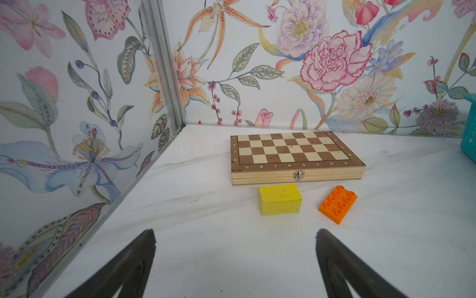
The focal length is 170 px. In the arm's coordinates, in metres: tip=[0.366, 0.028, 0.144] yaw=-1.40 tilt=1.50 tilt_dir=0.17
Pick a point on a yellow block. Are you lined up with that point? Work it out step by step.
Yellow block: pixel (280, 199)
Where the gripper would land if lowered straight down: below the picture
Error right in the picture ≈ 0.064 m
Error up in the picture ≈ 0.115 m
Picture right, in the arm's axes = (cos(yaw), sin(yaw)) = (cos(-1.40), sin(-1.40)) = (0.170, -0.985)
Picture up, in the arm's axes = (-sin(yaw), cos(yaw)) = (0.985, 0.170)
Move = error right * picture right + error up * picture up = 0.064 * (0.170, -0.985) + 0.115 * (0.985, 0.170) = (0.124, -0.043) m
Target = tip + move = (0.366, 0.028) + (0.124, -0.043) = (0.490, -0.015) m
Distance to move = sqrt(0.124^2 + (-0.043)^2) = 0.131 m
Lined up (within 0.02 m)? 0.131 >= 0.02, so no
